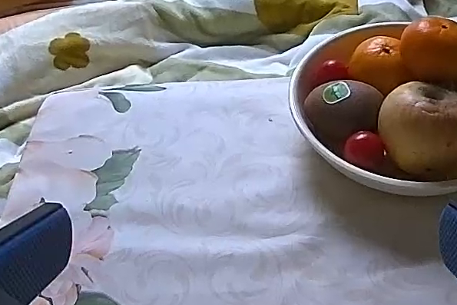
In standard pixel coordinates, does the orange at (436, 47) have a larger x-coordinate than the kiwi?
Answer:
yes
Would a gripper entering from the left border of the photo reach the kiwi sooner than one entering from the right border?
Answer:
no
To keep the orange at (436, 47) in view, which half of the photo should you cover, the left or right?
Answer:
left
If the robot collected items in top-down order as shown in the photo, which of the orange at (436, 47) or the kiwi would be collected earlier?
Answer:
the orange
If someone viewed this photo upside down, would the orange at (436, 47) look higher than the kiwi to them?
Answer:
no
